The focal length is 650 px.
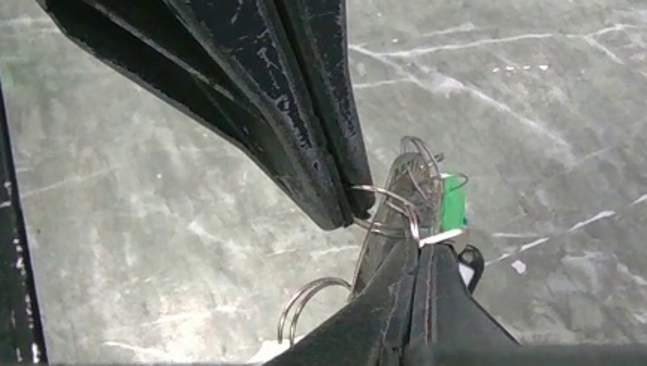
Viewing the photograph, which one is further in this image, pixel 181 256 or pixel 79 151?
pixel 79 151

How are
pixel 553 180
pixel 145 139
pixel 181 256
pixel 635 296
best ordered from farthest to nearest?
pixel 145 139 > pixel 181 256 > pixel 553 180 > pixel 635 296

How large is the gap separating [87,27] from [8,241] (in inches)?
11.80

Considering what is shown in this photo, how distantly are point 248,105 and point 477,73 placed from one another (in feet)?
0.926

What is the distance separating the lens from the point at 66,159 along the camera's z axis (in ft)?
1.404

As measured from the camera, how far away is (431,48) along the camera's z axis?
1.332ft

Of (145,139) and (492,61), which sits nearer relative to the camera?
(492,61)

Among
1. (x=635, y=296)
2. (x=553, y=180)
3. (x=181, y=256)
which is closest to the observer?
(x=635, y=296)

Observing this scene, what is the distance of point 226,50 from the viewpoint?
0.115m

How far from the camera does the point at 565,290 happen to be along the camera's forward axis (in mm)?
335

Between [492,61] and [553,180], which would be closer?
[553,180]

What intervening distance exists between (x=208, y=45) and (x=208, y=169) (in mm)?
295

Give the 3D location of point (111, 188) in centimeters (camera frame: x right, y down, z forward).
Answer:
(-12.2, 0.3, 41.4)

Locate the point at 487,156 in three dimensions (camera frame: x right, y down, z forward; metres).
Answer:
(0.097, -0.016, 0.372)

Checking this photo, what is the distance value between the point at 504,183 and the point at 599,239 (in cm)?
6.3

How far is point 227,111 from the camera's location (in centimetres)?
15.4

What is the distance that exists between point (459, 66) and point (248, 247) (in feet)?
0.548

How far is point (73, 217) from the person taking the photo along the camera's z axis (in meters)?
0.411

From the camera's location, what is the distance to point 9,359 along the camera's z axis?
0.385 m

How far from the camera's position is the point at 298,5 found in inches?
4.69

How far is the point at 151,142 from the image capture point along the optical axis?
0.420 m

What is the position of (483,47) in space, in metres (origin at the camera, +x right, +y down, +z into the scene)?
(0.101, -0.086, 0.399)

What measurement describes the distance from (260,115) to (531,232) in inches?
9.84
